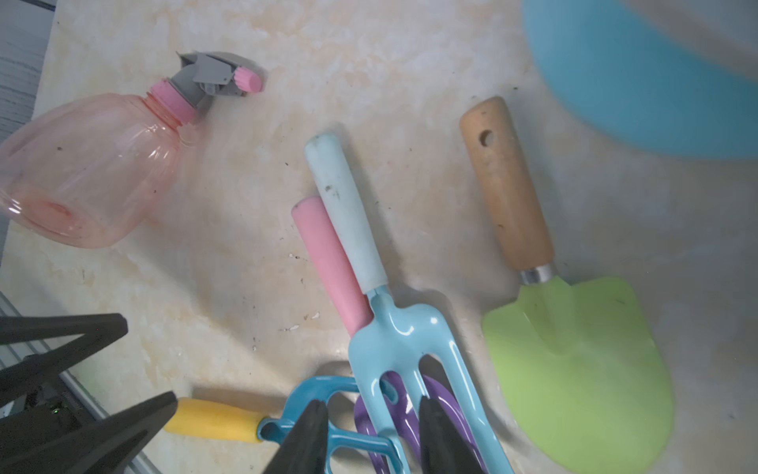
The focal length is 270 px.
Before grasping the pink spray bottle near <88, 163>, what lateral and vertical alignment move is needed? Report lengths in cm. Round it.
20 left and 6 up
What advance is still needed to bring the fingertips level with the pink spray bottle near <88, 163>? Report lengths in cm. Round it. Leave out the unit.
13
